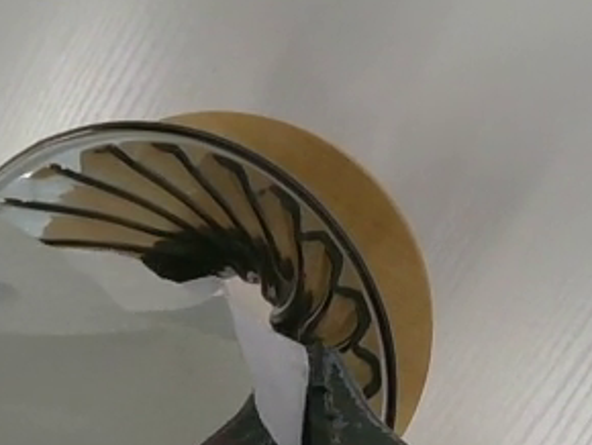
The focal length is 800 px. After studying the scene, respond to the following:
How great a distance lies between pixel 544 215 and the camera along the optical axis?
345 millimetres

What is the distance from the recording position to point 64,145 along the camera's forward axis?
17.0cm

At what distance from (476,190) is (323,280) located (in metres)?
0.192

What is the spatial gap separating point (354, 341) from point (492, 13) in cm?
22.3

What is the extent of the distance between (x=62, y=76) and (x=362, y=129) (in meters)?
0.144

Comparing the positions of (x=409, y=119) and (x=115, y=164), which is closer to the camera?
(x=115, y=164)

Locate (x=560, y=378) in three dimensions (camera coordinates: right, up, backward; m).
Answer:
(0.118, -0.070, -0.350)

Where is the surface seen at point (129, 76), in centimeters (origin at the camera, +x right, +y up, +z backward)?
(-7.6, 6.7, -37.6)

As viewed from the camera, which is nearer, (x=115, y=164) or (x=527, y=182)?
(x=115, y=164)

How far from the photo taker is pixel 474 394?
35.8 centimetres

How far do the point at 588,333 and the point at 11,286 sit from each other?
278 millimetres

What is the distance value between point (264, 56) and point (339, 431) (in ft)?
0.933

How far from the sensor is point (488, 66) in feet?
1.131

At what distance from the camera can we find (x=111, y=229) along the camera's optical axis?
0.198 m

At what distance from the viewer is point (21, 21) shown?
1.259 ft

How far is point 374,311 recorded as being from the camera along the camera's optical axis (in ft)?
0.527

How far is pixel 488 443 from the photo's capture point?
35.8 cm

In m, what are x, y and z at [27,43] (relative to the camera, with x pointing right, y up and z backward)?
(-0.126, 0.084, -0.384)

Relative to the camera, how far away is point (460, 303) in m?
0.356

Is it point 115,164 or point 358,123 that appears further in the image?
point 358,123

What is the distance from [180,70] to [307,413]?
287 millimetres
